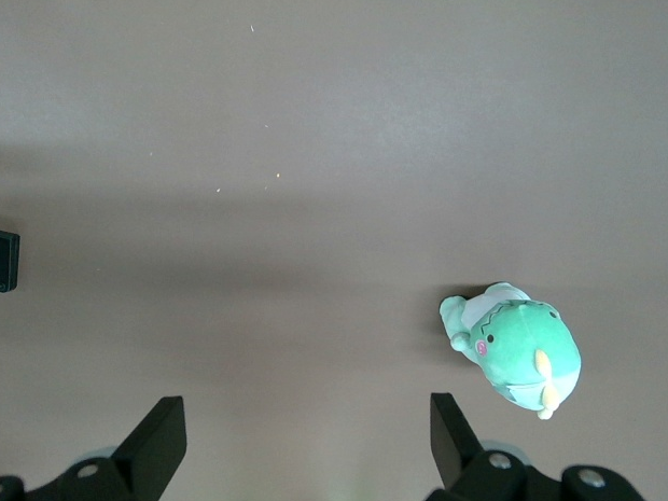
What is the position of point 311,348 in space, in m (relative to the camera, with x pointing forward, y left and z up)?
(0.598, 0.032, -0.140)

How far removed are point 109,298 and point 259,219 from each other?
0.806 feet

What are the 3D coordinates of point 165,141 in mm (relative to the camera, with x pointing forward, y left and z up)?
(536, 218, 140)

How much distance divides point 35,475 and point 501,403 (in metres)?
0.733

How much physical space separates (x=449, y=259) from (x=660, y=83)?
0.333m

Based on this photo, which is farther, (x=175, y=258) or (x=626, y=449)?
(x=626, y=449)

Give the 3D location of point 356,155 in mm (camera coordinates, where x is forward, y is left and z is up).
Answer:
(536, -28, 122)

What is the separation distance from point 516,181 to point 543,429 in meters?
0.377

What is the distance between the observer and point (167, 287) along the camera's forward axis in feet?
1.907

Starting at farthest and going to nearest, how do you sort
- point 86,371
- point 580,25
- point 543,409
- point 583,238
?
point 86,371, point 583,238, point 580,25, point 543,409

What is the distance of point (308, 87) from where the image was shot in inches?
20.39

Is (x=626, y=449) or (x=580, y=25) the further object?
(x=626, y=449)

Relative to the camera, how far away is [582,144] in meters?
0.526

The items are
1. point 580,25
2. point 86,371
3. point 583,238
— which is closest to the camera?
point 580,25

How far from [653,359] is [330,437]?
19.03 inches

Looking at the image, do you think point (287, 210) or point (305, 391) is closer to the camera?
point (287, 210)

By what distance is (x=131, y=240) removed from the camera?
0.567 meters

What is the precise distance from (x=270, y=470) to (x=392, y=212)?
0.440m

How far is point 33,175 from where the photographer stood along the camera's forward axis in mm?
549

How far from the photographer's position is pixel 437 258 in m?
0.564

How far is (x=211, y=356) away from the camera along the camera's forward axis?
1.979 feet

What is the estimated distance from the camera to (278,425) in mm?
627

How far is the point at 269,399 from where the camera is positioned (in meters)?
0.618
